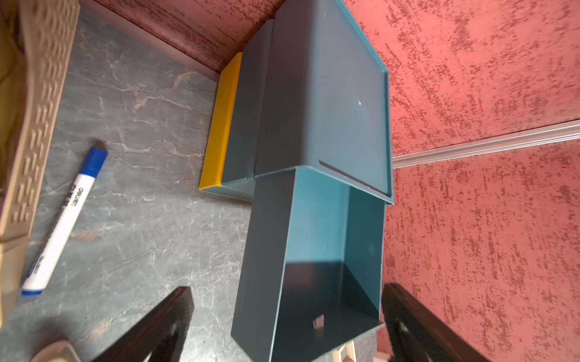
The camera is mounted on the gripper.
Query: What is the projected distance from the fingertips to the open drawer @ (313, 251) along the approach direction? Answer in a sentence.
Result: Counting only the direction the gripper points, the open drawer @ (313, 251) is ahead of the jaw tips by 13.7cm.
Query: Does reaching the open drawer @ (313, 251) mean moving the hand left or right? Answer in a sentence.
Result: With respect to the fingers, the open drawer @ (313, 251) is located on the right.
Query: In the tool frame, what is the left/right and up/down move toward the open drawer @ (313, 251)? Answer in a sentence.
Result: The alignment correction needed for the open drawer @ (313, 251) in the gripper frame is 3.4cm to the right and 11.2cm down.
